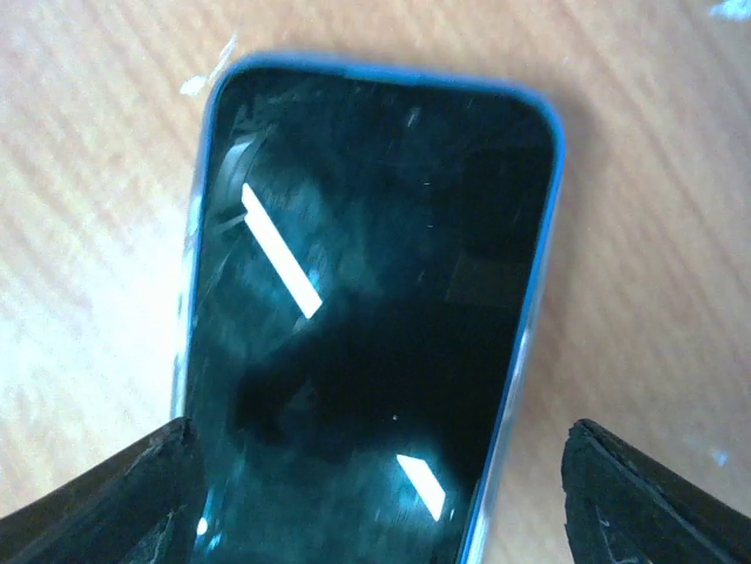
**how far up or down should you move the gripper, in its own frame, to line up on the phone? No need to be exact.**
The phone is 0.04m up.

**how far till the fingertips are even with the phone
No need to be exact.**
That'd be 0.02m.

